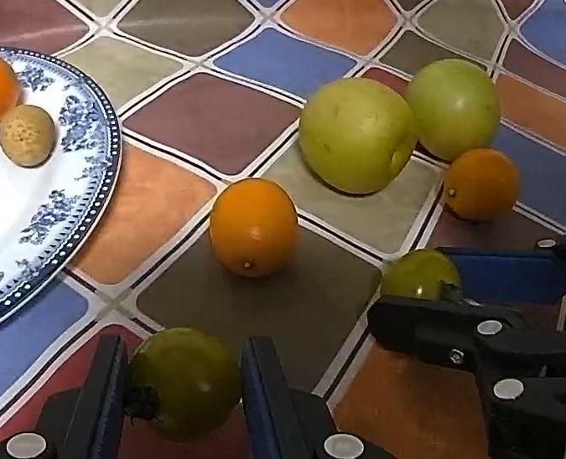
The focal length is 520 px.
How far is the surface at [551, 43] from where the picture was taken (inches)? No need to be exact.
Approximately 16 in.
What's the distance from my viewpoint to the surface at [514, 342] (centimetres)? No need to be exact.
Approximately 12 cm.
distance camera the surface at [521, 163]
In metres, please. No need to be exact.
Approximately 0.27 m.
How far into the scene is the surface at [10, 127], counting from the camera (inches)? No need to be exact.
Approximately 8 in.
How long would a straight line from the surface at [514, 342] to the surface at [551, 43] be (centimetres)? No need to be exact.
Approximately 39 cm.
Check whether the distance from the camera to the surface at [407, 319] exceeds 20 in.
No.
